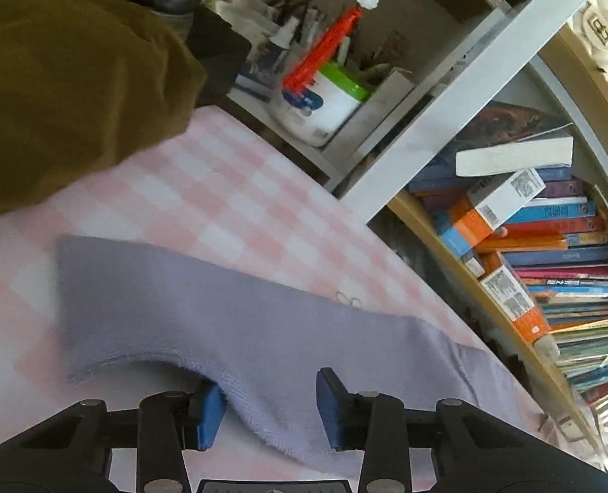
The real-world distance between pixel <312, 80> and pixel <309, 177> is approximately one hundred seventeen millimetres.
The distance from the camera to pixel <387, 325> exceeds that to pixel <196, 207> by forty-six millimetres.
The 3D distance between pixel <239, 225> and pixel <196, 207> comes to thirty-three millimetres.
